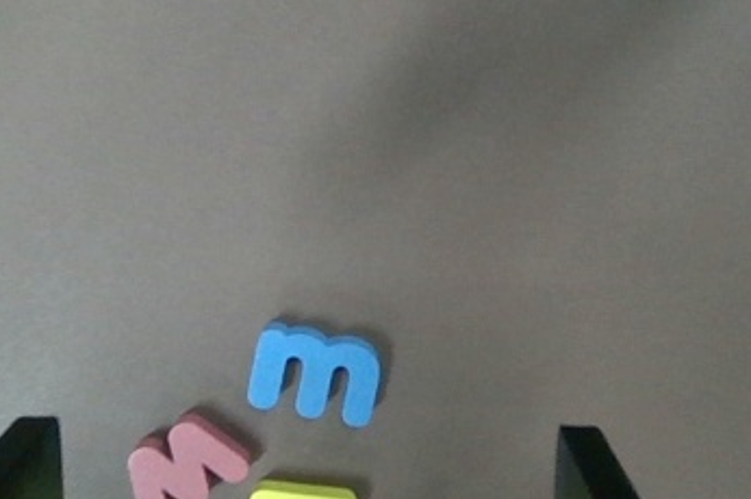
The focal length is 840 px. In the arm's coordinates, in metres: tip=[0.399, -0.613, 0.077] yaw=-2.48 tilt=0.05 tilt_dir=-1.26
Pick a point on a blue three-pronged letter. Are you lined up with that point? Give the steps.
Blue three-pronged letter: pixel (313, 372)
Spot straight below the gripper: (322, 355)
Error right in the image: about -0.003 m
Error up in the image: about -0.005 m
Image right, in the arm's axes = (cos(yaw), sin(yaw)) = (cos(-2.48), sin(-2.48)) = (-0.789, -0.614)
Image up, in the arm's axes = (-sin(yaw), cos(yaw)) = (0.614, -0.789)
Move = error right * image right + error up * image up = -0.003 * (-0.789, -0.614) + (-0.005) * (0.614, -0.789) = (-0.001, 0.006) m
Goal = tip + move = (0.399, -0.613) + (-0.001, 0.006) = (0.398, -0.607) m
Length of the move = sqrt((-0.001)^2 + 0.006^2) = 0.006 m
Lined up (within 0.02 m)? 0.006 < 0.02, so yes
